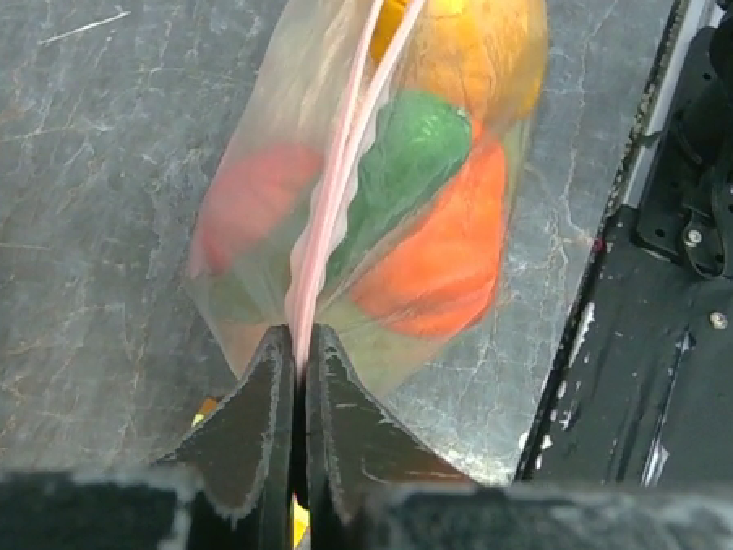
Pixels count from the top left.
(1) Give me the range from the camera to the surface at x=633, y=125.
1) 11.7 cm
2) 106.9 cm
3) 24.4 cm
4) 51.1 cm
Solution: 4)
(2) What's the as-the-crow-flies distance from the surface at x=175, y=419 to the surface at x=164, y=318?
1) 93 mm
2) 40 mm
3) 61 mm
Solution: 3)
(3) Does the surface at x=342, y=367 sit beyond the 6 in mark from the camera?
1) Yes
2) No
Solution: 2)
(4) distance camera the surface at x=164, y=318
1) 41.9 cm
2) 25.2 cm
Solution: 1)
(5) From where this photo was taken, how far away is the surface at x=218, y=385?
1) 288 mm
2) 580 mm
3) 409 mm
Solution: 3)
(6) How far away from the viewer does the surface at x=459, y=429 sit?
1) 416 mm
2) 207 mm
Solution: 1)
